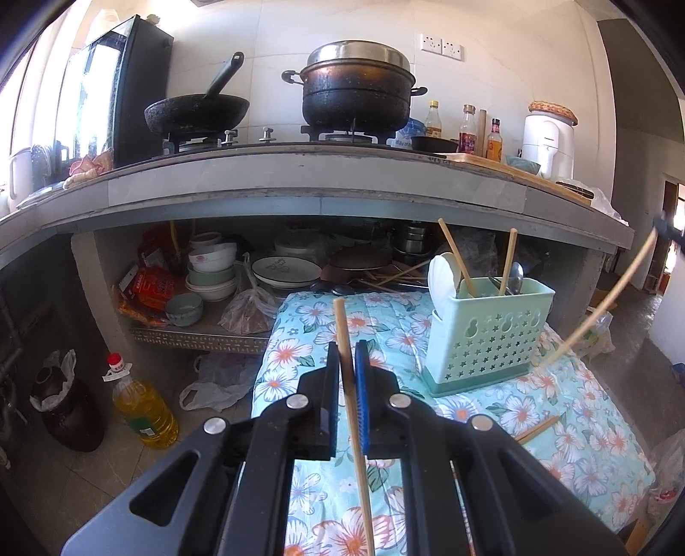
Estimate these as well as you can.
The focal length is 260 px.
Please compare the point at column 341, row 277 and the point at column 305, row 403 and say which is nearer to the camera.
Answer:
The point at column 305, row 403
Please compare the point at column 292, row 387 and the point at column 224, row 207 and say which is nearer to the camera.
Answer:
The point at column 292, row 387
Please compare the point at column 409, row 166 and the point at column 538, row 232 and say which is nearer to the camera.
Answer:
The point at column 409, row 166
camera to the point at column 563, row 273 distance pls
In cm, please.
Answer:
Around 61.3 cm
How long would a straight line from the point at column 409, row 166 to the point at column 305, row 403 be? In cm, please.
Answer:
Around 37.8 cm
